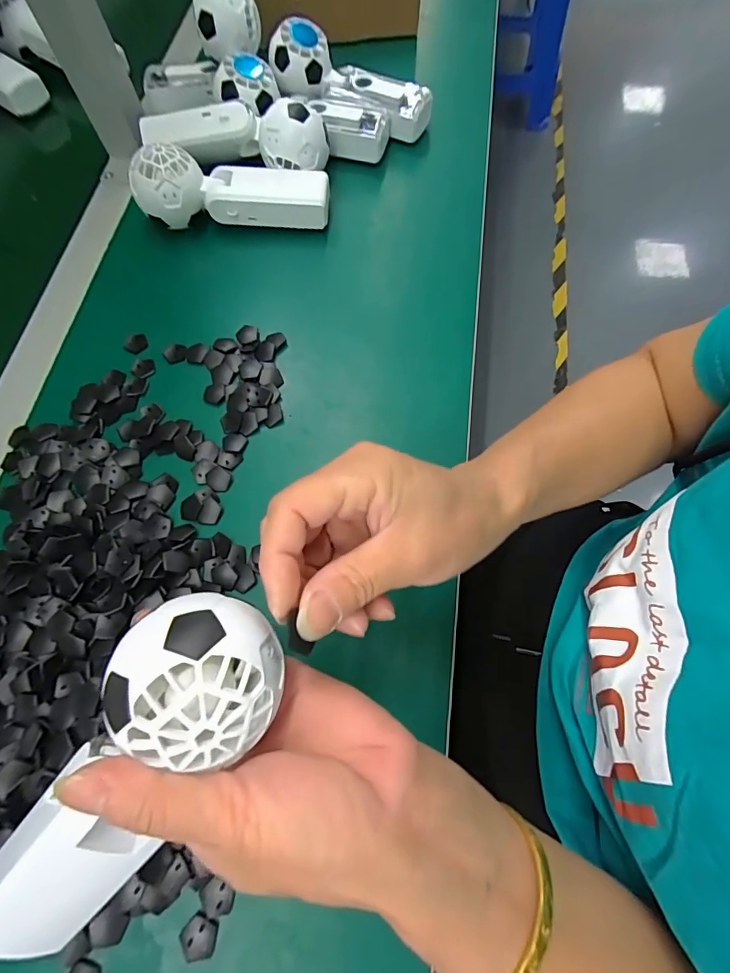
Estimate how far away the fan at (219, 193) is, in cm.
38.6
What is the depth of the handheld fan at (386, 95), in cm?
42.8
